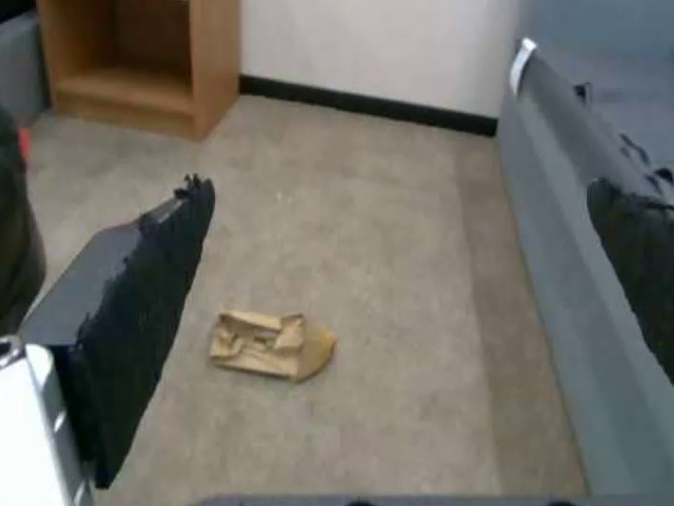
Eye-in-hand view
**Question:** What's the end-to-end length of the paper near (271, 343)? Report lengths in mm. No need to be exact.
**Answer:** It measures roughly 178 millimeters.

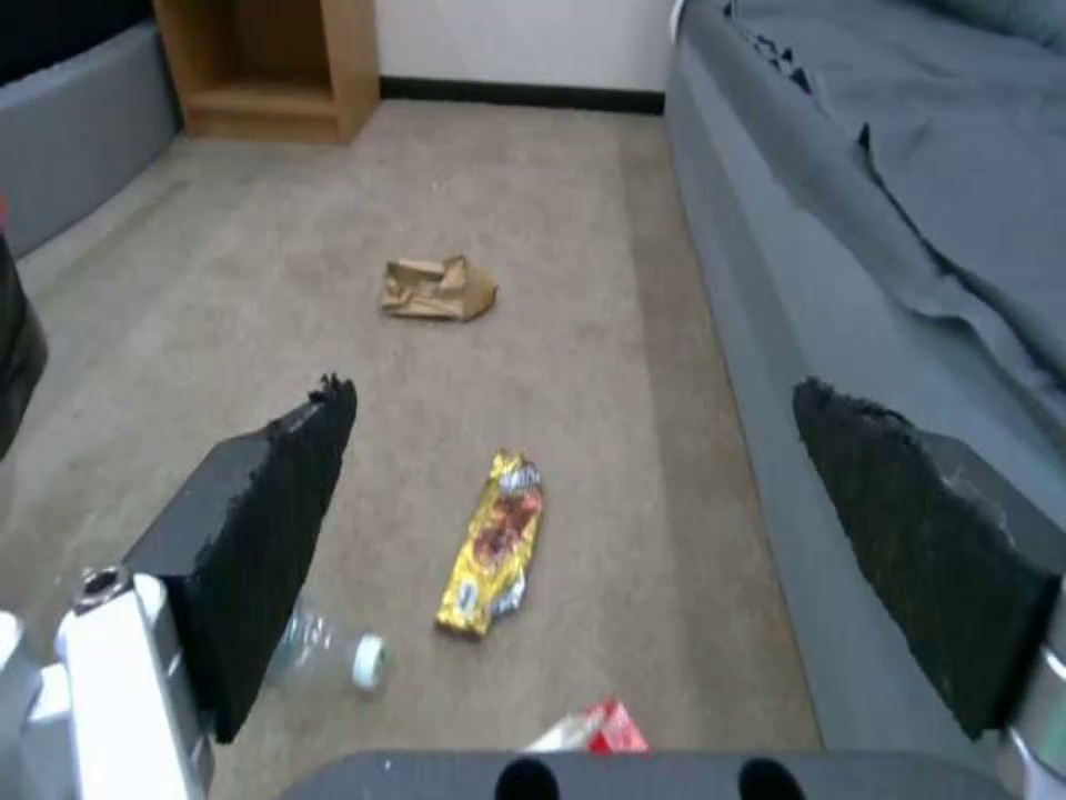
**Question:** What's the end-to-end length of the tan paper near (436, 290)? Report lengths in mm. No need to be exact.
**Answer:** It measures roughly 183 millimeters.

